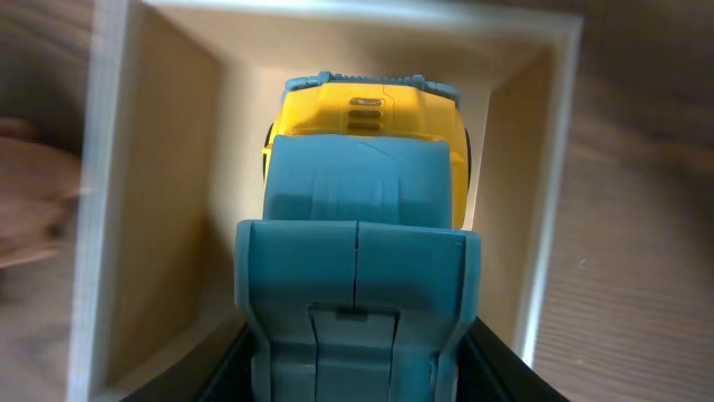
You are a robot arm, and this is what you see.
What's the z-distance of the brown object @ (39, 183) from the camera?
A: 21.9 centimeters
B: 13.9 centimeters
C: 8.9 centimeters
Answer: A
